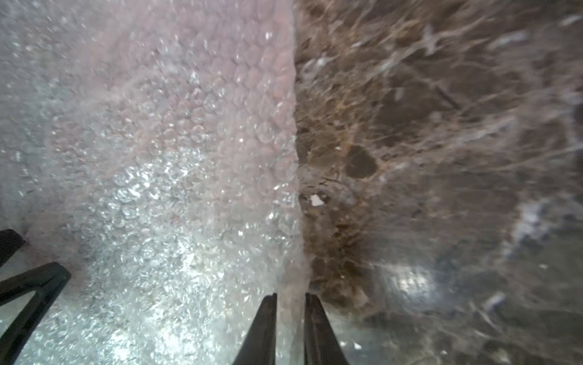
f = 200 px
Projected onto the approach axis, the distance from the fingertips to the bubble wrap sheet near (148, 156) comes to 2.7 inches.
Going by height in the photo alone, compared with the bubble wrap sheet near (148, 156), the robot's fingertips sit lower.
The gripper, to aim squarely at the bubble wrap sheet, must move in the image up.
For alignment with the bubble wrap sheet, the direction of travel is left.
